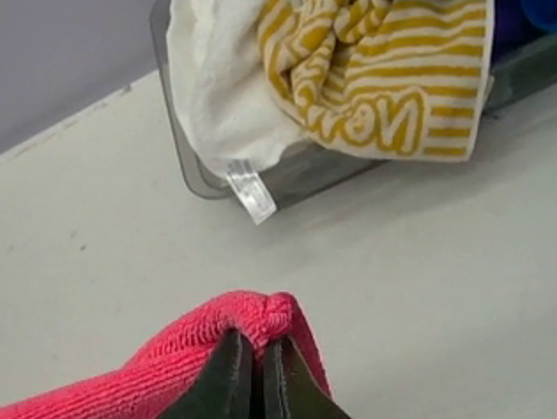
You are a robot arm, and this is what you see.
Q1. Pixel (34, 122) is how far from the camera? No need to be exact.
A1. approx. 90 centimetres

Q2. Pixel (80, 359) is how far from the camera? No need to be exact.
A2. approx. 70 centimetres

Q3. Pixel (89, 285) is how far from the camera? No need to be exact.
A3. approx. 74 centimetres

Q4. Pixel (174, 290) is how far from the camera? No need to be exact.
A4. approx. 69 centimetres

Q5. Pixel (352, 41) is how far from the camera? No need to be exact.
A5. approx. 62 centimetres

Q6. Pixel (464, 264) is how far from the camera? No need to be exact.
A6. approx. 59 centimetres

